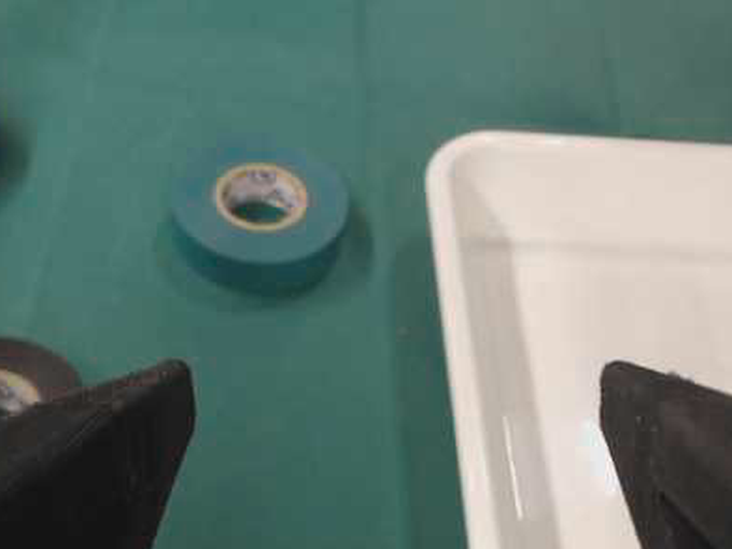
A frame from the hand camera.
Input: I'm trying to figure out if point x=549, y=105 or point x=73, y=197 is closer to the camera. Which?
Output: Point x=73, y=197.
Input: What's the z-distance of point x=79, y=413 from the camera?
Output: 0.125 m.
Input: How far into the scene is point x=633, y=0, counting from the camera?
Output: 0.628 m.
